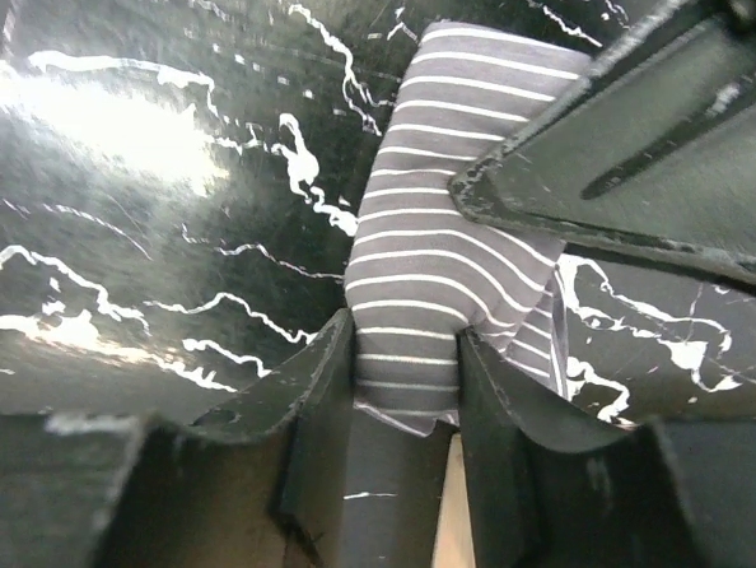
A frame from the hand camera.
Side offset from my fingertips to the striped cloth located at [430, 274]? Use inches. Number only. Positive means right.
0.3

